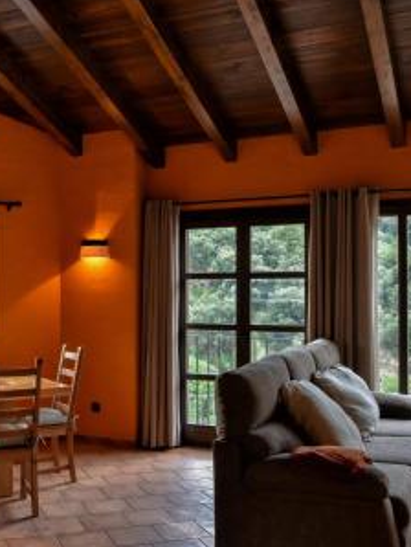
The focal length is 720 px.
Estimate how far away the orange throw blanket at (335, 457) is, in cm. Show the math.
Edge pixels: (297, 447), (369, 465)
Real size ~ 32.9 cm
Apparent size = sqrt((369 - 297)**2 + (465 - 447)**2) = 74 px
Distance = focal length * real size / apparent size = 720 * 32.9 / 74 = 320.1 cm
